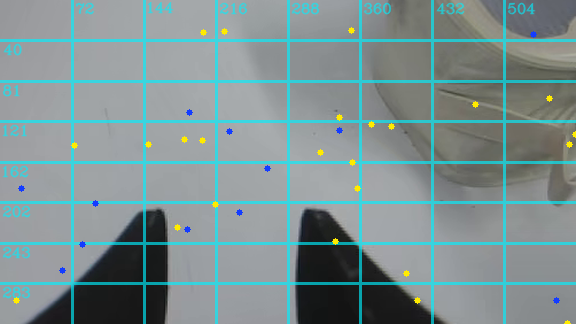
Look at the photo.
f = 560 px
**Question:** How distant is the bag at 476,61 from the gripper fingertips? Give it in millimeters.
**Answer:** 281

